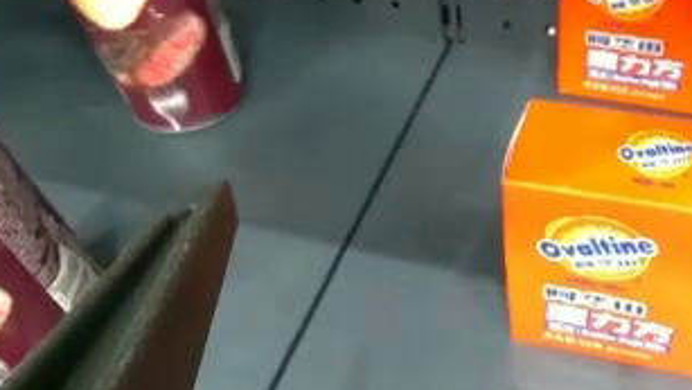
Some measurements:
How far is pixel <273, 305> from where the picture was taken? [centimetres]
about 32.9 centimeters
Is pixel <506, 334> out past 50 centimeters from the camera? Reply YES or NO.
NO
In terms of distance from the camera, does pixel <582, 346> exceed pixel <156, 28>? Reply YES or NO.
NO
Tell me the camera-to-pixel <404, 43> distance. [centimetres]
about 42.7 centimeters
